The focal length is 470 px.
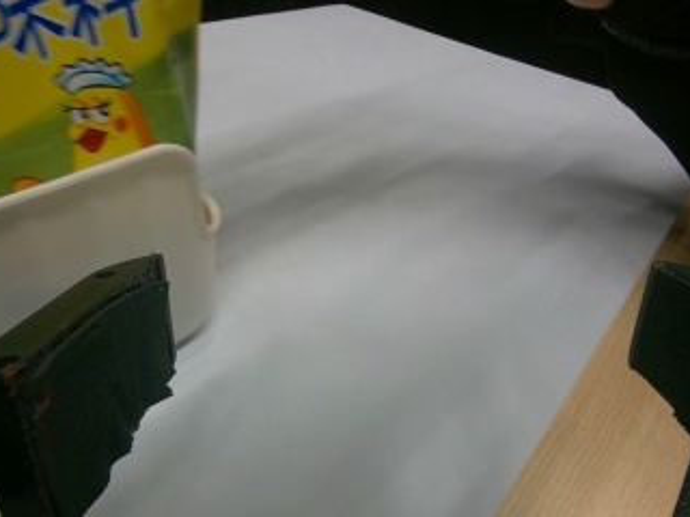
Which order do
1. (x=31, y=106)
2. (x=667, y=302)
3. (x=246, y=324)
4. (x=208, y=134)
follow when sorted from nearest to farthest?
(x=667, y=302) → (x=31, y=106) → (x=246, y=324) → (x=208, y=134)

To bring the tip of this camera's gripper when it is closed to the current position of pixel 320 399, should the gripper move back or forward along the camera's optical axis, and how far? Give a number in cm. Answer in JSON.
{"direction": "forward", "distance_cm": 6.5}

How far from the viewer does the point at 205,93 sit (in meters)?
0.38

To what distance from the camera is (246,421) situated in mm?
168

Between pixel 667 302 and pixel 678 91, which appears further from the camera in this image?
pixel 678 91

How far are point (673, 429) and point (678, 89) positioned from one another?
0.17 m

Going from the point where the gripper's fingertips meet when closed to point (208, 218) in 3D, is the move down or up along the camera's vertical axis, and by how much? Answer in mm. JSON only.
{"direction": "up", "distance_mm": 22}

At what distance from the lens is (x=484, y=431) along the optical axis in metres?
0.17

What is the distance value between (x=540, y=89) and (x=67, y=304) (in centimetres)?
49.8

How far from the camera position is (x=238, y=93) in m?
0.39

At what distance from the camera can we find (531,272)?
0.812 feet

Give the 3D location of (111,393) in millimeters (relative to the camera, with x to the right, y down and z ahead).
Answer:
(-34, 20, 69)

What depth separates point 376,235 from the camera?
258 mm

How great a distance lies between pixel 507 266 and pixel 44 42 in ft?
0.71

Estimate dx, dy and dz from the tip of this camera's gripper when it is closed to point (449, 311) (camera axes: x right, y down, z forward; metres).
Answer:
(0.037, 0.017, 0.107)

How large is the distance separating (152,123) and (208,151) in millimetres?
176

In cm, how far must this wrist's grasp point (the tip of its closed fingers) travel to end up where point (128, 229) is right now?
7.9

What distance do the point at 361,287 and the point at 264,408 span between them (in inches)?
3.03

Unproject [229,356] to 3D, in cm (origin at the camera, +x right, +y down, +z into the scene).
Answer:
(-4.6, 3.9, 18.8)

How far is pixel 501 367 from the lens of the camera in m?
0.20

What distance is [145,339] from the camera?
3.06 inches

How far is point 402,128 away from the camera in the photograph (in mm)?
365

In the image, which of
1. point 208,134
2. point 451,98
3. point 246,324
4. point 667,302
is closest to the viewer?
point 667,302

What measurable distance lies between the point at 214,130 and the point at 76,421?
11.74 inches

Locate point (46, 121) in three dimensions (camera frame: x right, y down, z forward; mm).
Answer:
(-74, -34, 117)

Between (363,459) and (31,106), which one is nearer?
(31,106)

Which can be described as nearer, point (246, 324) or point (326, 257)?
point (246, 324)
